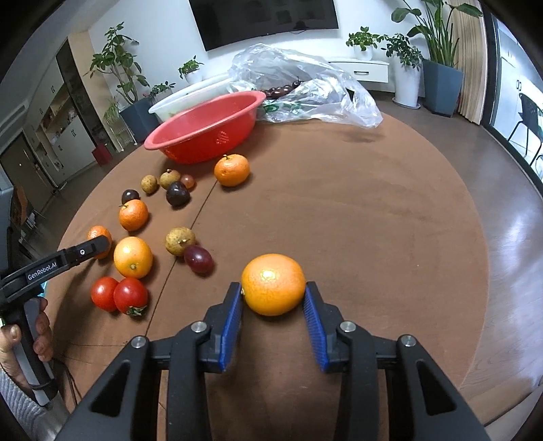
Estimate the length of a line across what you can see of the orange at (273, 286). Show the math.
Actual span ~ 3.4 cm
Endpoints: (263, 254), (283, 313)
Span in pixels = sqrt((283 - 263)**2 + (313 - 254)**2) = 62 px
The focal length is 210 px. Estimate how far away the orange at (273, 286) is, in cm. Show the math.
Distance from the camera = focal length * actual span / span in pixels = 210 * 3.4 / 62 = 11.5 cm
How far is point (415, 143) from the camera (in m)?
0.215
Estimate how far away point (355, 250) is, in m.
0.142
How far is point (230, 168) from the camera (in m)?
0.196
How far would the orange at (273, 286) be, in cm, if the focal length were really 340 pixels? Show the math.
Distance from the camera = focal length * actual span / span in pixels = 340 * 3.4 / 62 = 18.6 cm
